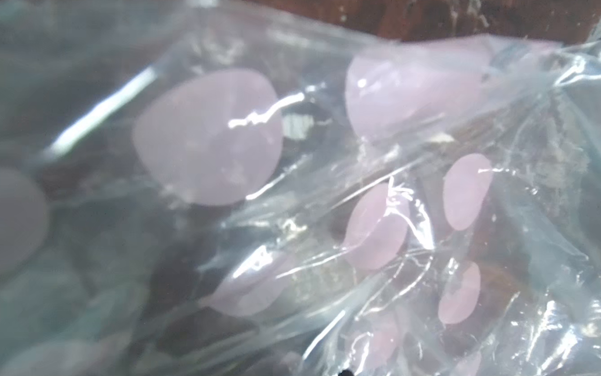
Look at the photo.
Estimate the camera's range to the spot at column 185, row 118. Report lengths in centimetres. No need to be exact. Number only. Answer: 7
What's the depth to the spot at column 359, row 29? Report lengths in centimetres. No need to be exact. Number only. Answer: 8
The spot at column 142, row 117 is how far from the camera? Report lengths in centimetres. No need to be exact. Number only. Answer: 7
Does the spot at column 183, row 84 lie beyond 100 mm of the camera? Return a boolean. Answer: False
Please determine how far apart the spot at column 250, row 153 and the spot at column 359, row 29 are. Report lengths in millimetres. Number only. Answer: 41
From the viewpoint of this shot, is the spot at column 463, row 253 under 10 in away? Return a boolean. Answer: True
